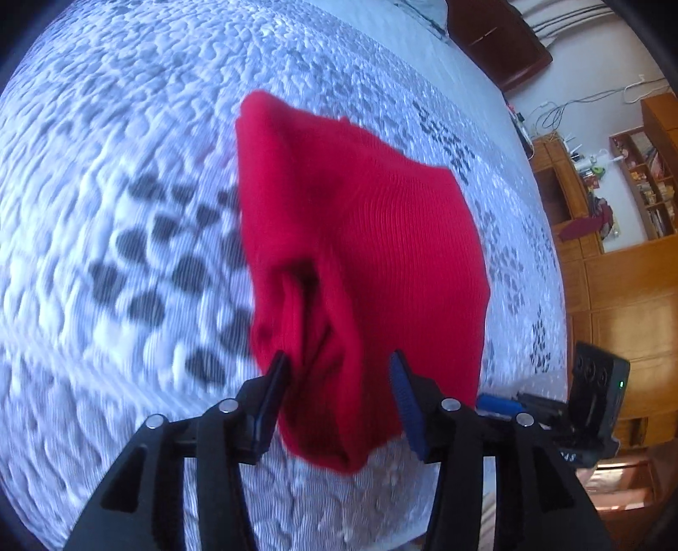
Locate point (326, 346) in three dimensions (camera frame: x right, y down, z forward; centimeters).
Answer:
(-0.6, 3.1, 13.7)

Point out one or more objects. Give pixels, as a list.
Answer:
- wooden bookshelf (636, 187)

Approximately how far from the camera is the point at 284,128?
156 mm

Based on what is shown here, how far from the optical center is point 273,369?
10.2 centimetres

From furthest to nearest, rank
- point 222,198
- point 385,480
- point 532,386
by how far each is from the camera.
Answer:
point 532,386, point 385,480, point 222,198

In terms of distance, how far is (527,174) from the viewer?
0.759m

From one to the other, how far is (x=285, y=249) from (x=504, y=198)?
1.916 ft

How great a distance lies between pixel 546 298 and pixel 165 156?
79.2cm

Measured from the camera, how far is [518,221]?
50.4cm

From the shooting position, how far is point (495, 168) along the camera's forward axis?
1.702 feet

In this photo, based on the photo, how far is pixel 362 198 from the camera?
6.95 inches

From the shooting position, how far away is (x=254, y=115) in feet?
0.464

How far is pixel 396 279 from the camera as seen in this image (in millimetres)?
176

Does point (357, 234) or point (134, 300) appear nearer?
point (134, 300)

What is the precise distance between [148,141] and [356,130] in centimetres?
18.1

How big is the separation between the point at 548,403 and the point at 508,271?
0.268 metres

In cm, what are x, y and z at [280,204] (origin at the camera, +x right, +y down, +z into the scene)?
(-3.1, -4.5, 13.2)

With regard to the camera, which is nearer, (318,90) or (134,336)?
(134,336)
